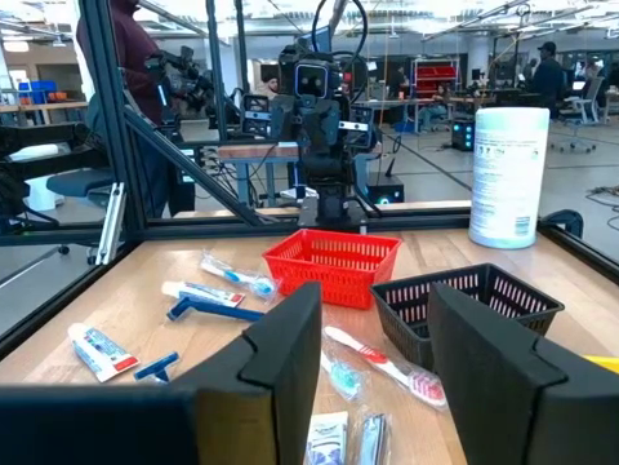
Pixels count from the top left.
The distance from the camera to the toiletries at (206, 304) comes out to 508 millimeters.
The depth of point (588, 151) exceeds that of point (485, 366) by 4606 millimeters.
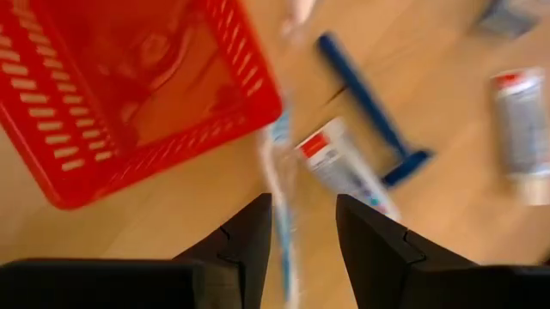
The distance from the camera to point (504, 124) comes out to 206 millimeters.
